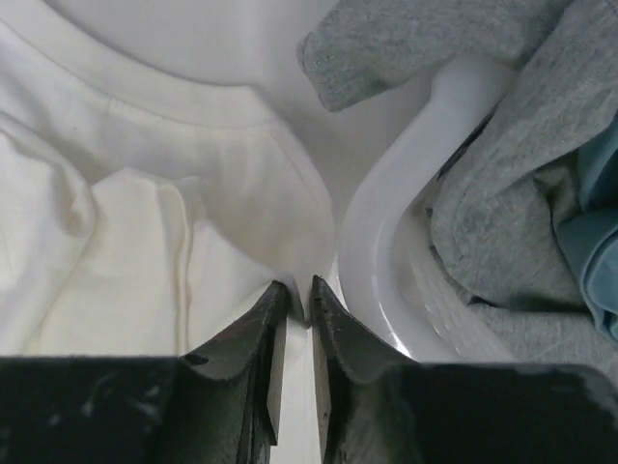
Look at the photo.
- white basket pixel: (386, 214)
